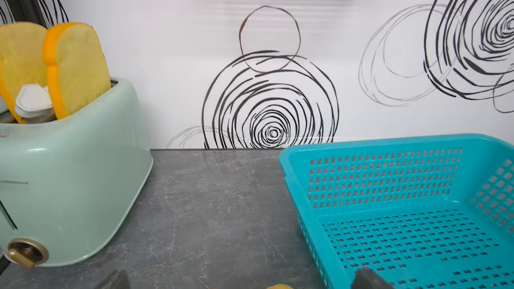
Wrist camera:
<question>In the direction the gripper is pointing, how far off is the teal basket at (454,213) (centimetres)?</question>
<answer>about 22.5 cm</answer>
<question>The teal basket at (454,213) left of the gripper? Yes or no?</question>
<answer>no</answer>
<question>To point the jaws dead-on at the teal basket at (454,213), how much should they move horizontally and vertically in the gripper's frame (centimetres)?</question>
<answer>34.0 cm right and 17.2 cm down</answer>
